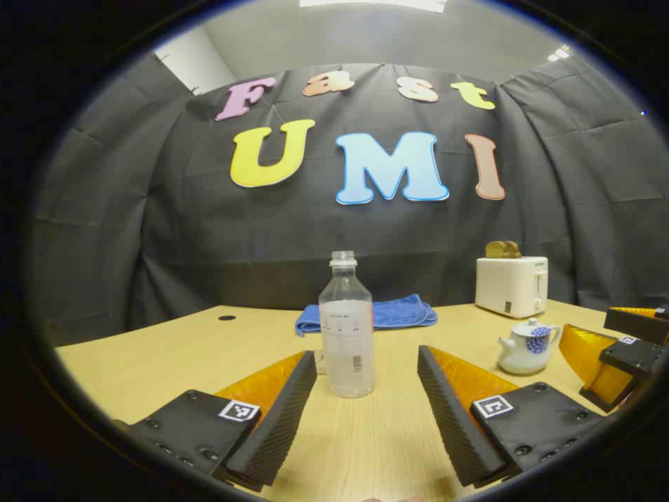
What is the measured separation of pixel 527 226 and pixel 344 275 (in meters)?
0.836

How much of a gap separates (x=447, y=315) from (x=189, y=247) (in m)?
0.959

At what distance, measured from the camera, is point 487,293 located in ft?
1.709

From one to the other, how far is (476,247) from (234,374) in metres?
0.777

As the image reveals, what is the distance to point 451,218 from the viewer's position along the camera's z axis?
0.653 meters

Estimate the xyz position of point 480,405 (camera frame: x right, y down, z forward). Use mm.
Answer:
(56, 71, 53)

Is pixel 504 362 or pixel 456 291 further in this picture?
pixel 456 291

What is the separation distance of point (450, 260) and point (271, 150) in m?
0.789

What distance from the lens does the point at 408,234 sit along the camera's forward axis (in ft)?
2.180

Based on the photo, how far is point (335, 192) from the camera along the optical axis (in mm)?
706

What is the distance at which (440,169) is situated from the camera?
2.183 ft

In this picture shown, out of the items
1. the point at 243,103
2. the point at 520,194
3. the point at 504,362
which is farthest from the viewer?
the point at 243,103

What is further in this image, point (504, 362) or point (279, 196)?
point (279, 196)

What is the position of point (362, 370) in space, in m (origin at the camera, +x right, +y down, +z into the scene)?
(0.030, 0.163, 0.231)

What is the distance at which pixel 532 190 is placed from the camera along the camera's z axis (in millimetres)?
620

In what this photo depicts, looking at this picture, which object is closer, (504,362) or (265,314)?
(504,362)

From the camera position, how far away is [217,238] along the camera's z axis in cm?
74.9

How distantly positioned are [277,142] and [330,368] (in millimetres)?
855

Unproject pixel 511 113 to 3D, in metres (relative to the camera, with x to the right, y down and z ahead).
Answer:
(0.861, -0.814, 0.638)

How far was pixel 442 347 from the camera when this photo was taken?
35.0 cm

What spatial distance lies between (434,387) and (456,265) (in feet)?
2.151

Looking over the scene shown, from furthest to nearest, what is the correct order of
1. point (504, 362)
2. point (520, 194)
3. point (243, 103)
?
point (243, 103), point (520, 194), point (504, 362)

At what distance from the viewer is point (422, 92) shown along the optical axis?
0.694 m
